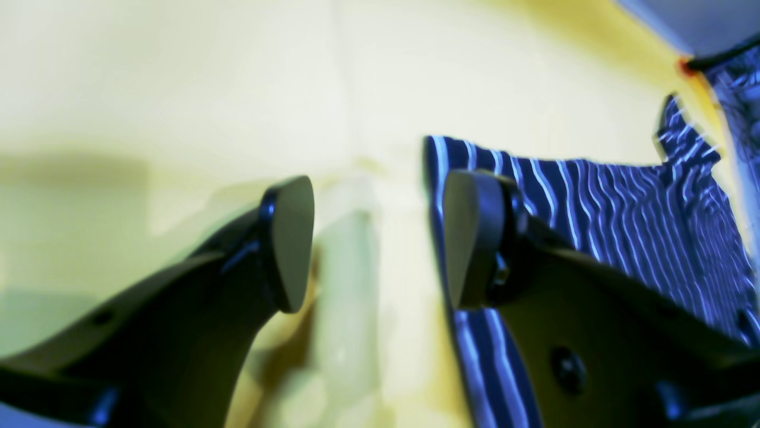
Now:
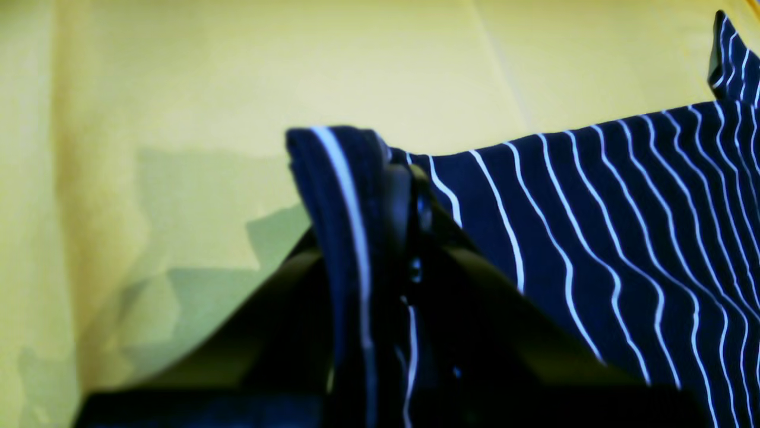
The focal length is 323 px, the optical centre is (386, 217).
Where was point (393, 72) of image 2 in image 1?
[480, 55]
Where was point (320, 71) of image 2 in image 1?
[444, 38]
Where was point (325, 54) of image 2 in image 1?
[446, 31]
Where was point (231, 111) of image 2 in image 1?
[401, 41]
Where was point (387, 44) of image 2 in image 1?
[476, 38]
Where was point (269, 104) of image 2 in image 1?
[420, 46]
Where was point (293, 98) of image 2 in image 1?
[431, 47]
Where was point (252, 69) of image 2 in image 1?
[411, 23]
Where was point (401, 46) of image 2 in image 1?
[483, 42]
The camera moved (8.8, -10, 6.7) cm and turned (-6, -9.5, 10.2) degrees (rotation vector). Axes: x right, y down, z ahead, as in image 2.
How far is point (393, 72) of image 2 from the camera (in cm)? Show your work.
Match in image 1: (480, 55)
Lens distortion: small
With the camera's turn undone = (480, 55) rotated by (6, 9.5, -10.2) degrees = (512, -23)
Disparity in x = 512 - 393 = 119 px
Pixels from centre = 512 - 386 = 126 px
Depth = (focal length * move right - pixels from centre * move ahead) / disparity = (323 * 8.8 - 126 * 6.7) / 119 = (2842.4 - 844.2) / 119 = 1998.2 / 119 = 16.8 cm
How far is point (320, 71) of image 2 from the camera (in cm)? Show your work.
Match in image 1: (444, 38)
Lens distortion: small
With the camera's turn undone = (444, 38) rotated by (6, 9.5, -10.2) degrees = (467, -31)
Disparity in x = 467 - 320 = 147 px
Pixels from centre = 467 - 386 = 81 px
Depth = (focal length * move right - pixels from centre * move ahead) / disparity = (323 * 8.8 - 81 * 6.7) / 147 = (2842.4 - 542.7) / 147 = 2299.7 / 147 = 15.6 cm
